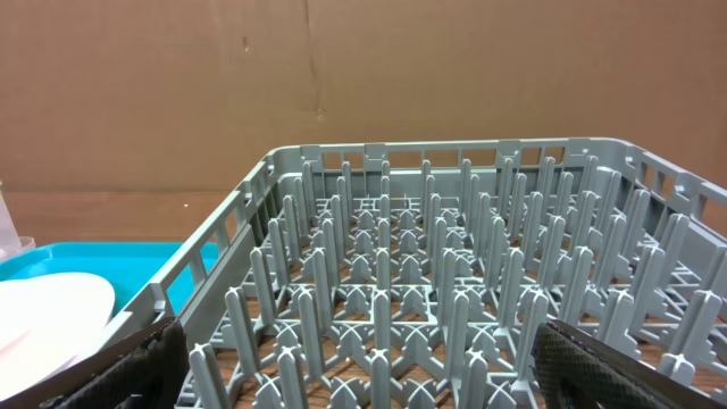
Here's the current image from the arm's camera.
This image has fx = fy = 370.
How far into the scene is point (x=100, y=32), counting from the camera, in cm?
approx. 57.9 centimeters
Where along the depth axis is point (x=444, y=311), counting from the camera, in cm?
approx. 32.0 centimeters
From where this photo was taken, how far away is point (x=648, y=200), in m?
approx. 0.392 meters
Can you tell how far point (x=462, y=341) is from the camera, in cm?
approx. 25.5 centimeters
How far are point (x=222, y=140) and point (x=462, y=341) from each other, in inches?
approx. 20.7 inches
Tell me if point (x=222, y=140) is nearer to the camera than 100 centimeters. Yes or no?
yes
